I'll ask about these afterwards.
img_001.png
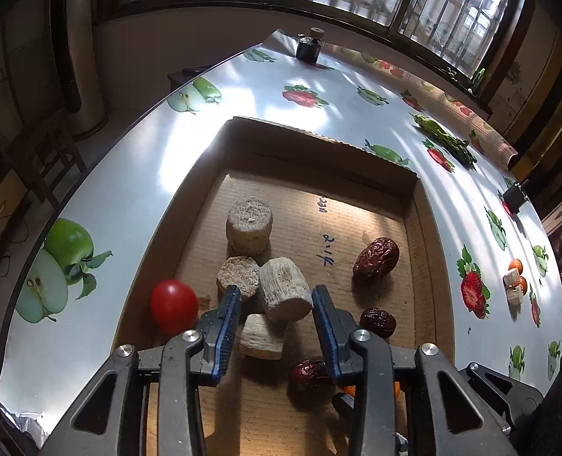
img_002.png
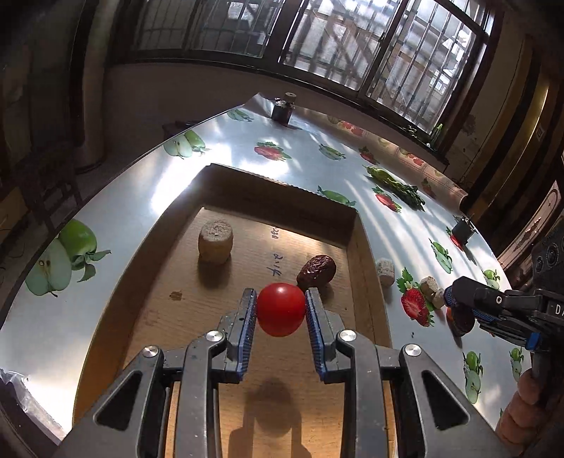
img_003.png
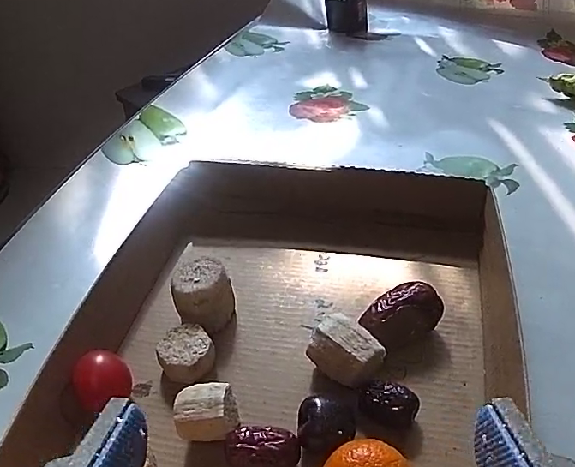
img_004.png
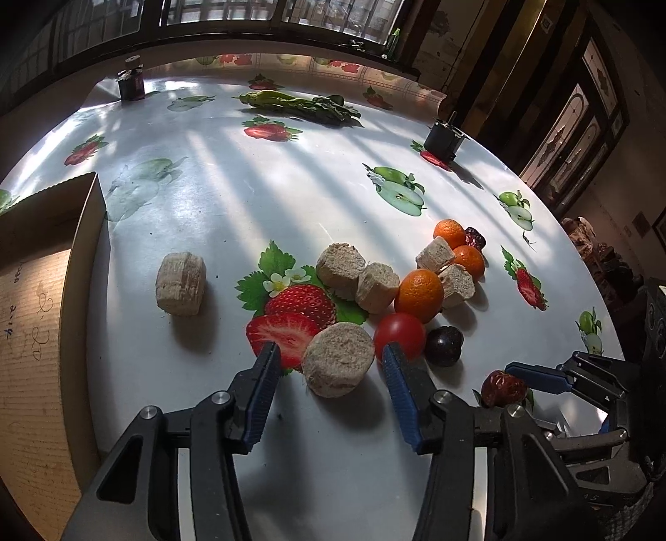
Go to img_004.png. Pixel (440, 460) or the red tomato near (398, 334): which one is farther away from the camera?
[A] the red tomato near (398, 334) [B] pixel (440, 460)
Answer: [A]
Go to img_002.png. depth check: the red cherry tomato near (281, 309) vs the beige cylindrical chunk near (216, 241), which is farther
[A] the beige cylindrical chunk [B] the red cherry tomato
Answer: [A]
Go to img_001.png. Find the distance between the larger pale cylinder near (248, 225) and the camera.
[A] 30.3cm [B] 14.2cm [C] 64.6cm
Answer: [B]
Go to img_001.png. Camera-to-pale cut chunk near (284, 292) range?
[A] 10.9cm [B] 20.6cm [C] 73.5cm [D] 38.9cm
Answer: [A]
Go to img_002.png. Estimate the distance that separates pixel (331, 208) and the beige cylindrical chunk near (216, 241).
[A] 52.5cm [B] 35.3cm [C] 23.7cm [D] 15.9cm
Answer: [D]
